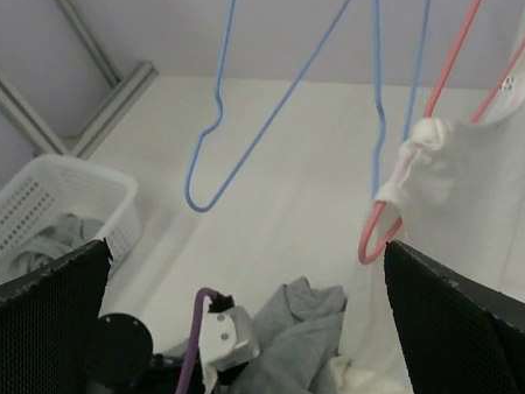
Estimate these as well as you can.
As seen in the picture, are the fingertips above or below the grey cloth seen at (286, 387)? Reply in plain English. In the picture, the fingertips are above the grey cloth seen at (286, 387).
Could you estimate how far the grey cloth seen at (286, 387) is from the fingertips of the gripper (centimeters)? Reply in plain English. Distance is 34.3 centimeters.
